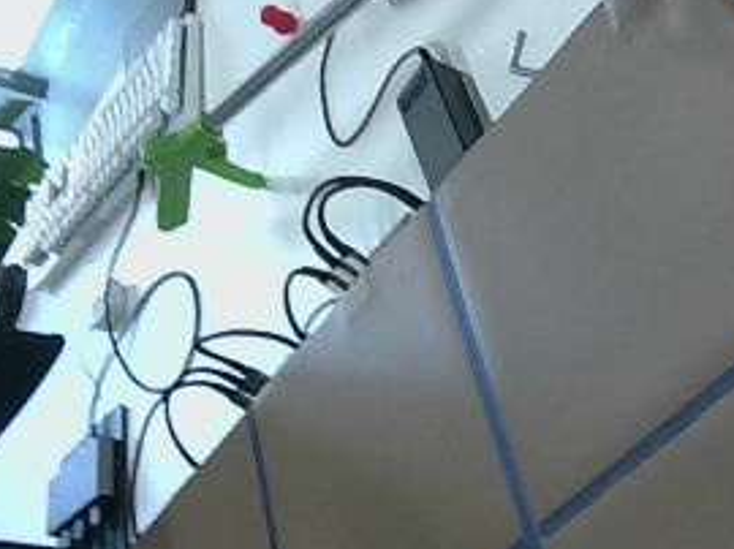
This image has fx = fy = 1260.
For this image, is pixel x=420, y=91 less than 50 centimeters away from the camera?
Nope
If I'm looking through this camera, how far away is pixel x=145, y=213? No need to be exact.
I'd estimate 136 centimeters.
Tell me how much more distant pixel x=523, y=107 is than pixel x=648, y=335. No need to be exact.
It's 12 centimeters farther away.
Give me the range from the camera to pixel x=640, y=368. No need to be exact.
Its depth is about 61 centimeters.
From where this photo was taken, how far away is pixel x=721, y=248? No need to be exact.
The camera is 58 centimeters from pixel x=721, y=248.
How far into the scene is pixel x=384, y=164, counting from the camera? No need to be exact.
Depth: 98 centimeters.
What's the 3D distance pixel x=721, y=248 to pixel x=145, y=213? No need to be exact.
They're about 88 centimeters apart.
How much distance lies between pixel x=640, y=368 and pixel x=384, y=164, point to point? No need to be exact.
Approximately 41 centimeters.
